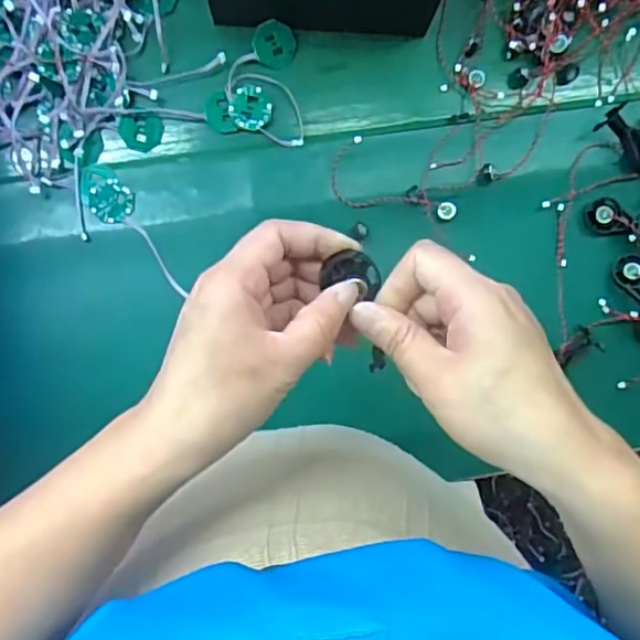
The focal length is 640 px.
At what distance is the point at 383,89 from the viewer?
54.2 cm

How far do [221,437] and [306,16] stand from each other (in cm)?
40.5

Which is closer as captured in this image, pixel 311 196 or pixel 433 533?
pixel 433 533

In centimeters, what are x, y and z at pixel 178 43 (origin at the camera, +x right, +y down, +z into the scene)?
(-12.1, -23.6, 54.4)

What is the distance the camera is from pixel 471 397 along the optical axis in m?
0.259

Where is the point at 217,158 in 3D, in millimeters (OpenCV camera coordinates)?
(-86, -136, 536)

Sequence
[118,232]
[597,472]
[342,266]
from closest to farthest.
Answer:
1. [597,472]
2. [342,266]
3. [118,232]

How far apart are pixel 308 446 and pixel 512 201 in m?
0.294

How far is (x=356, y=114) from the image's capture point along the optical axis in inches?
21.17

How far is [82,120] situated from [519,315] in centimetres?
40.1

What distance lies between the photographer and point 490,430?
25.7 centimetres

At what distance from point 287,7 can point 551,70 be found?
0.226m

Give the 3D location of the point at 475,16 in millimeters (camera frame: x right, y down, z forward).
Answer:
(132, -259, 543)

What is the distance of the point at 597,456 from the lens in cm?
25.3

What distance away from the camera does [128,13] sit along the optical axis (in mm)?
511

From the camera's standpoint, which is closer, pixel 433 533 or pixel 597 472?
pixel 597 472

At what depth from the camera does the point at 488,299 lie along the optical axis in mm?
263

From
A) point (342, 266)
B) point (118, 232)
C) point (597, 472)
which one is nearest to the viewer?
point (597, 472)

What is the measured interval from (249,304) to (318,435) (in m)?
0.147

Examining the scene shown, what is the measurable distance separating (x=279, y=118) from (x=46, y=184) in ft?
0.648

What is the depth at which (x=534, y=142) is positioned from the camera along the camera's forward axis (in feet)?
1.769

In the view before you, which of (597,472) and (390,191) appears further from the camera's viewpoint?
(390,191)

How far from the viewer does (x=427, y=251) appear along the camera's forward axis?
0.933ft
